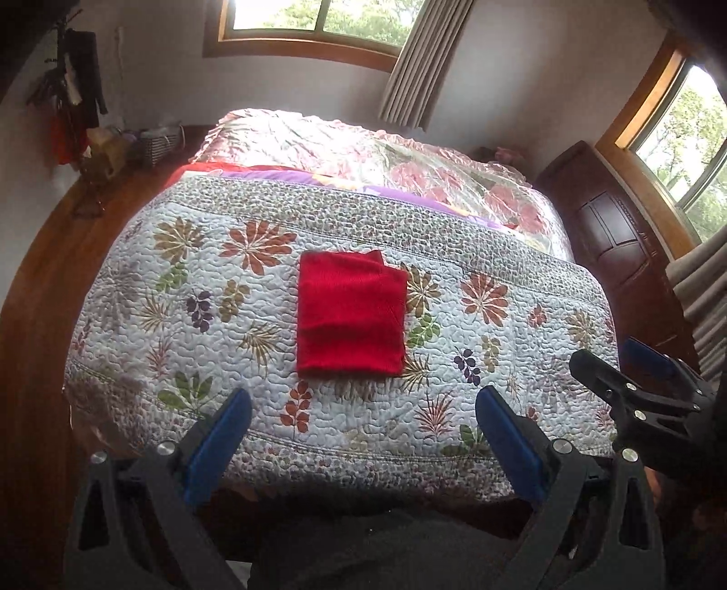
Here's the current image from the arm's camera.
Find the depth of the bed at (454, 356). Approx. 61.4 centimeters
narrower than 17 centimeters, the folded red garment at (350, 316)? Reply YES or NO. NO
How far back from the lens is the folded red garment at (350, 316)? Approx. 57.4 centimeters
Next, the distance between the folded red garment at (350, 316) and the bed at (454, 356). Approx. 25.6 centimeters
